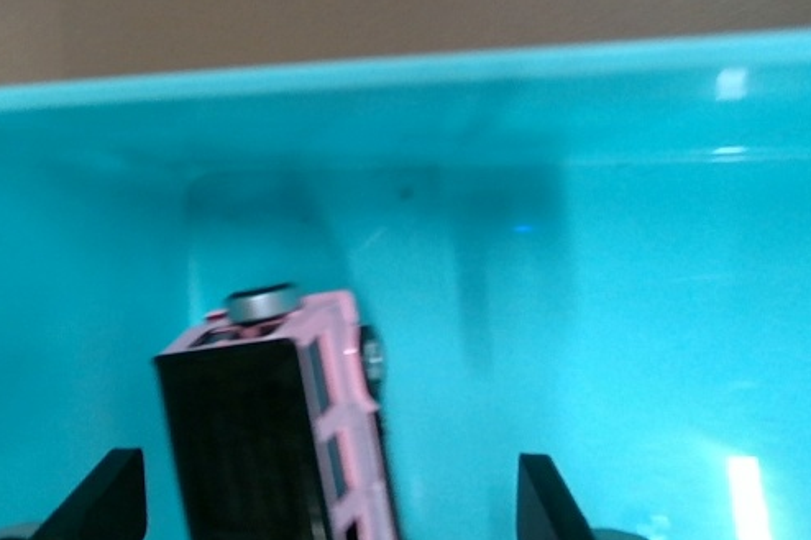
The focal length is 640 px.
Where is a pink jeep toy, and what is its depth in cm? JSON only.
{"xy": [270, 384], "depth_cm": 15.6}
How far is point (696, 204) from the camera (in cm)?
16.8
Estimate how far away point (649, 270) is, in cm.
17.1
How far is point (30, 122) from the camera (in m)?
0.126
